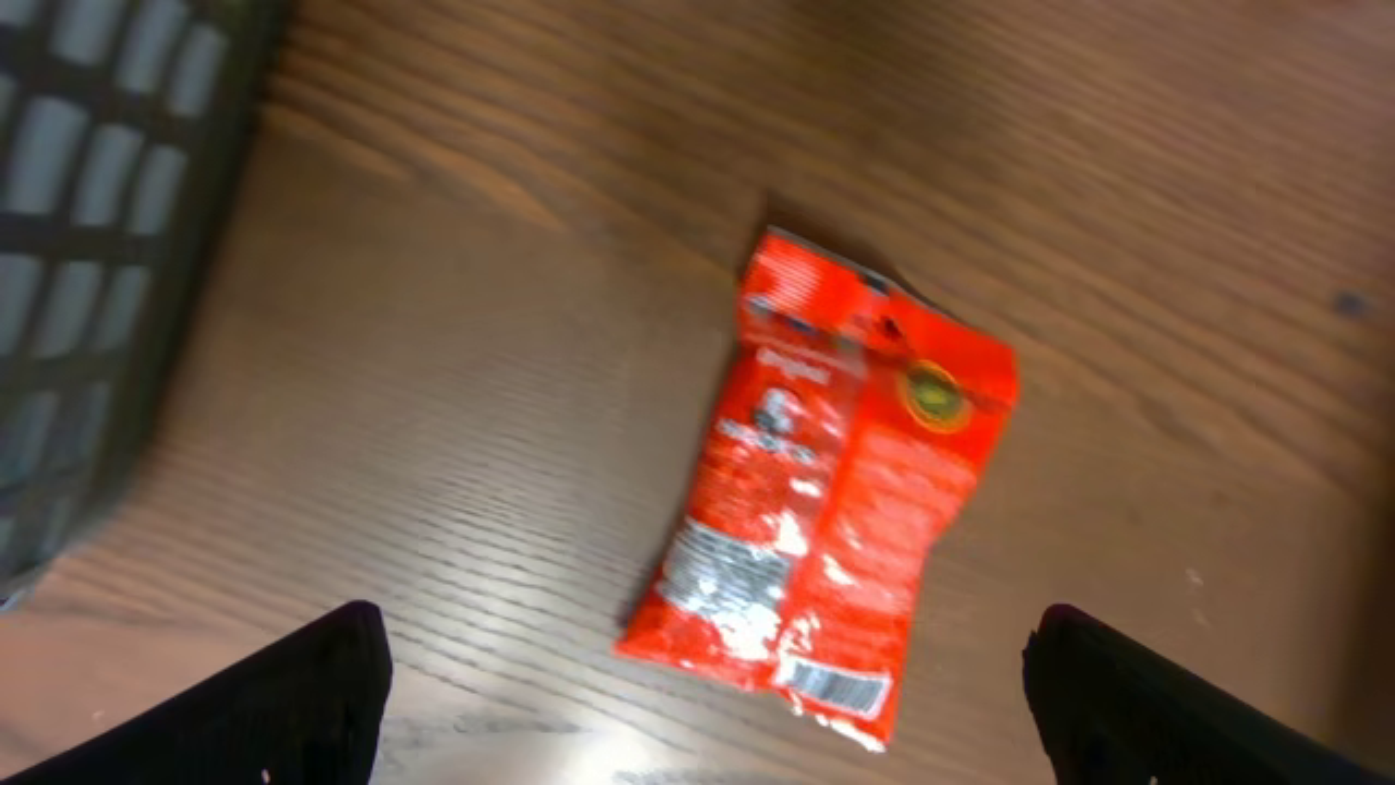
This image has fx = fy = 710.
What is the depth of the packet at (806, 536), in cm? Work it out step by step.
Physical size ≈ 15.7 cm
Edge pixels: (749, 689), (899, 289)
Apparent size = √((899 - 749)² + (689 - 289)²) = 427 px
Depth = focal length · physical size / apparent size = 710 · 15.7 / 427 = 26.1 cm
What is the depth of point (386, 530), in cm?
26.8
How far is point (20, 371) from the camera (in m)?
0.17
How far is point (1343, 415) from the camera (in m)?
0.30
